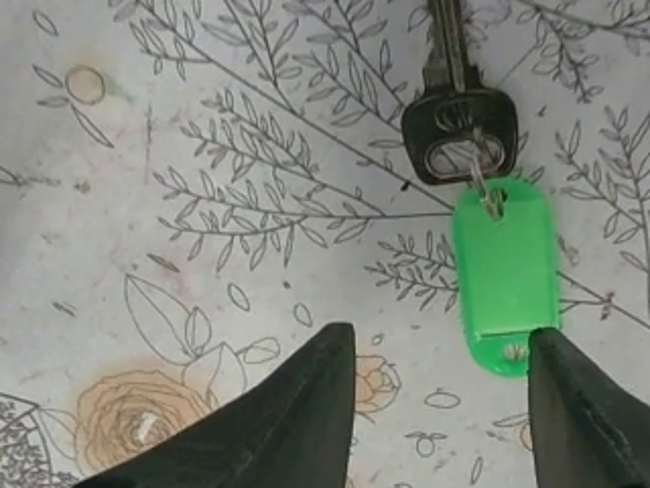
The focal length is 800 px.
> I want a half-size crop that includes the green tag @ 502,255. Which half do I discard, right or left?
Left
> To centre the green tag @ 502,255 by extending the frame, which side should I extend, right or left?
Right
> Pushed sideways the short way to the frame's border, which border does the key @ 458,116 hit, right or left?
Right
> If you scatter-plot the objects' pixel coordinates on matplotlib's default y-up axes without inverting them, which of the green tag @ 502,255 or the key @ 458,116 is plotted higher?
The green tag
